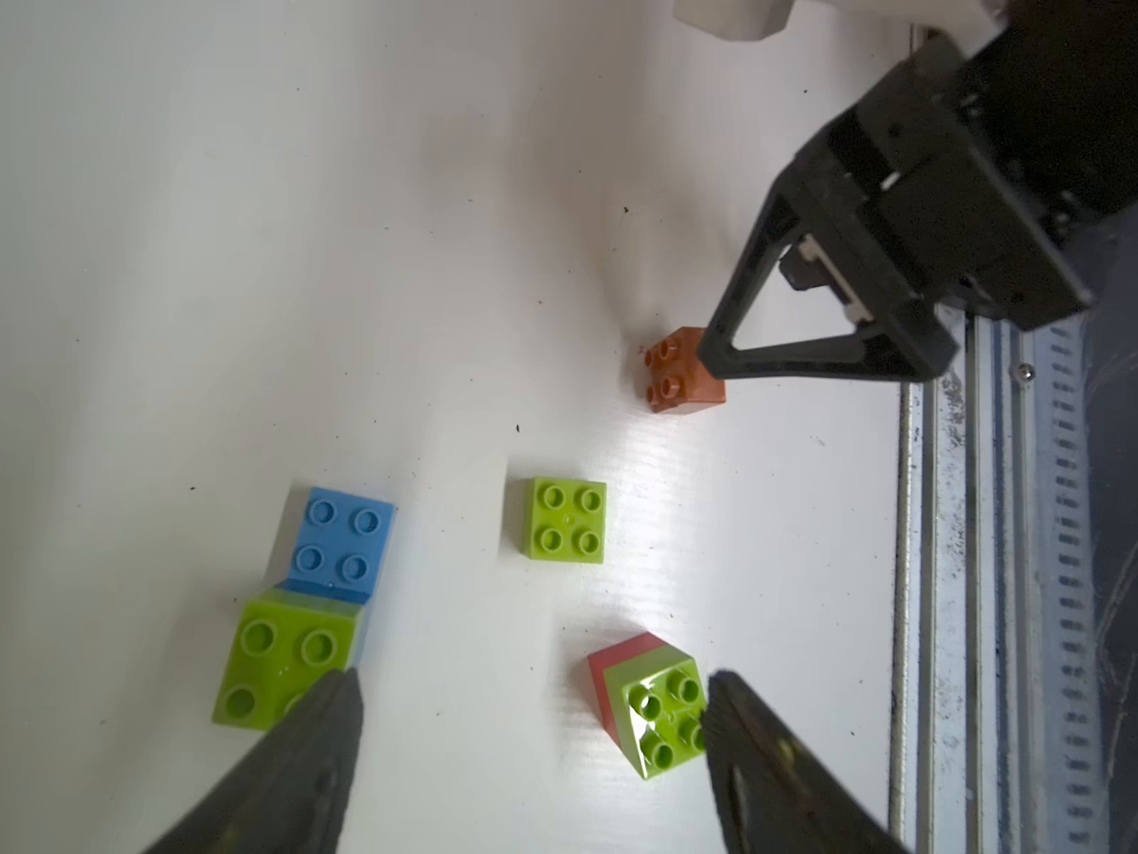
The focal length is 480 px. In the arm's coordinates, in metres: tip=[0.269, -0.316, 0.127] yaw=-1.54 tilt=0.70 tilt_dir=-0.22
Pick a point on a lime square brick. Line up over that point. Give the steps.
Lime square brick: at (289, 658)
Going straight down, the gripper lands at: (481, 607)
Error right in the image ≈ -0.059 m
Error up in the image ≈ -0.003 m
Image right, in the arm's axes = (cos(yaw), sin(yaw)) = (cos(-1.54), sin(-1.54)) = (0.031, -1.000)
Image up, in the arm's axes = (-sin(yaw), cos(yaw)) = (1.000, 0.031)
Move = error right · image right + error up · image up = -0.059 · (0.031, -1.000) + (-0.003) · (1.000, 0.031) = (-0.005, 0.059) m
New position = tip + move = (0.269, -0.316) + (-0.005, 0.059) = (0.264, -0.257) m
Distance to move = √((-0.005)² + 0.059²) = 0.059 m
Lined up before the move (within 0.02 m)? 0.059 ≥ 0.02, so no
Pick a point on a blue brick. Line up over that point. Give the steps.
Blue brick: at (341, 540)
Going straight down, the gripper lands at: (481, 607)
Error right in the image ≈ -0.054 m
Error up in the image ≈ 0.027 m
Image right, in the arm's axes = (cos(yaw), sin(yaw)) = (cos(-1.54), sin(-1.54)) = (0.031, -1.000)
Image up, in the arm's axes = (-sin(yaw), cos(yaw)) = (1.000, 0.031)
Move = error right · image right + error up · image up = -0.054 · (0.031, -1.000) + 0.027 · (1.000, 0.031) = (0.025, 0.055) m
New position = tip + move = (0.269, -0.316) + (0.025, 0.055) = (0.294, -0.261) m
Distance to move = √(0.025² + 0.055²) = 0.060 m
Lined up before the move (within 0.02 m)? 0.060 ≥ 0.02, so no
